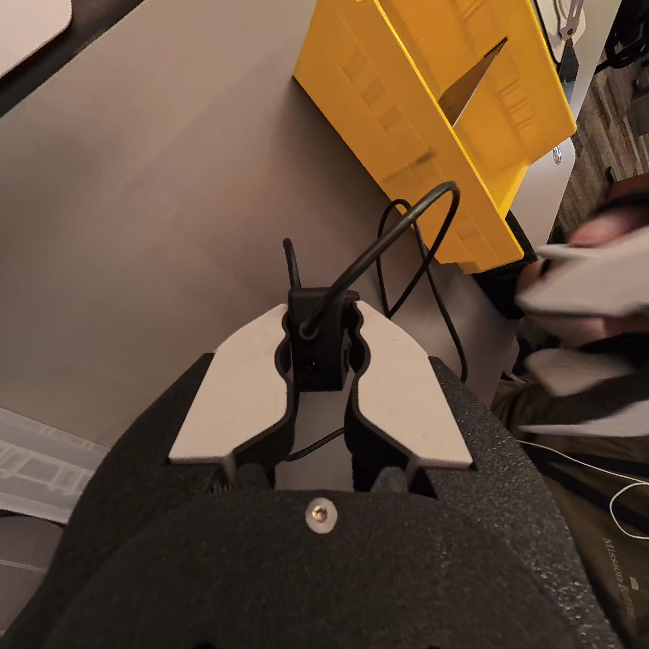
Straight-line distance, the black usb hub at pixel (317,347) to the yellow bin at pixel (439,116): 0.216 m.
Straight-line distance, point (561,506) to the grey tabletop at pixel (147,210): 0.576 m.
Straight-line distance, point (283,193) to point (267,49): 0.128 m.
Straight-line distance, point (645,90) to point (379,450): 4.927 m.
Straight-line distance, point (175,410) to point (267,355): 0.031 m.
The distance from the camera to the yellow bin at pixel (439,116) comes out to 0.211 m.
The camera sees point (561,506) at a depth of 0.362 m.
